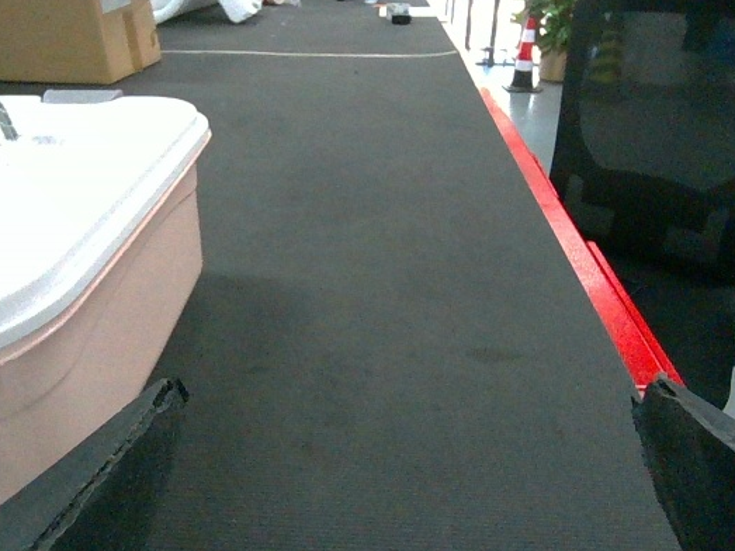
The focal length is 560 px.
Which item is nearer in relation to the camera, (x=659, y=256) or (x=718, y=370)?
(x=718, y=370)

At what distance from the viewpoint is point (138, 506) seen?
0.087 meters

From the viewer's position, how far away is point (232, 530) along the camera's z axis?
0.316 metres

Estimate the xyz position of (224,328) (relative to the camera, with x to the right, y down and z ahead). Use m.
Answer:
(-0.119, 0.044, 0.464)

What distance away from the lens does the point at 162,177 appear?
1.156ft

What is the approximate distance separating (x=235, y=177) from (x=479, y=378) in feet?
1.528

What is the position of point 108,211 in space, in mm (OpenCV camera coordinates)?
(-138, -34, 297)

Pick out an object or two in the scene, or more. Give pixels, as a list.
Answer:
- striped traffic cone [523, 58]
- black mesh office chair [685, 156]

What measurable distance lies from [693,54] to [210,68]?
1048 mm

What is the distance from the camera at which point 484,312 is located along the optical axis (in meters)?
0.494

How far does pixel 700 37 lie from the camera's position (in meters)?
1.150

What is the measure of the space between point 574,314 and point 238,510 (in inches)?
12.85

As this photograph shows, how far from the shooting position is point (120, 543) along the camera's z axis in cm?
8.2

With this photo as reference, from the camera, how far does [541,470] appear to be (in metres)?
0.354

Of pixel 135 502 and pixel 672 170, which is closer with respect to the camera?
pixel 135 502

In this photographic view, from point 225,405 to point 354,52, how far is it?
50.36 inches

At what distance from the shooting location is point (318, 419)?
38.4 centimetres

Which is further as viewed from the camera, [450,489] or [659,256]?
[659,256]
